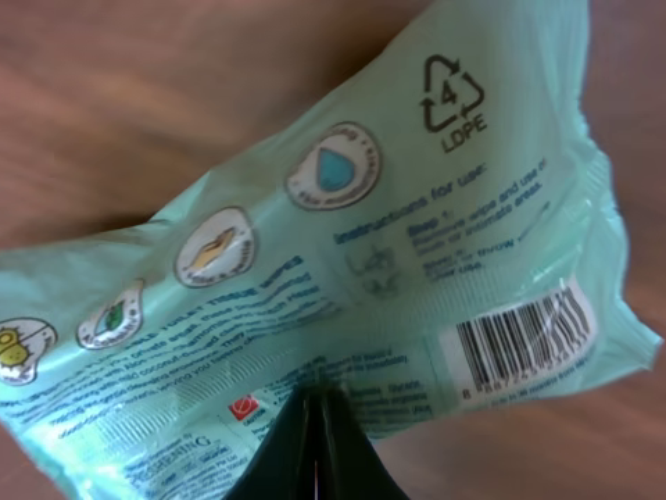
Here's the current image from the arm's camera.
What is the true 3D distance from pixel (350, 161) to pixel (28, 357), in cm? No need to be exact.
8
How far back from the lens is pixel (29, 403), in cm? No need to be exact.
10
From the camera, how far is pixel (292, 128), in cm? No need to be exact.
9
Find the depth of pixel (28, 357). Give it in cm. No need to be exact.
10
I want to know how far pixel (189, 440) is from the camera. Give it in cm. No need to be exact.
11
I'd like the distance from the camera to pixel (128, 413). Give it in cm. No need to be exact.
10
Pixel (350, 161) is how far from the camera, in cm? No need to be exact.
8
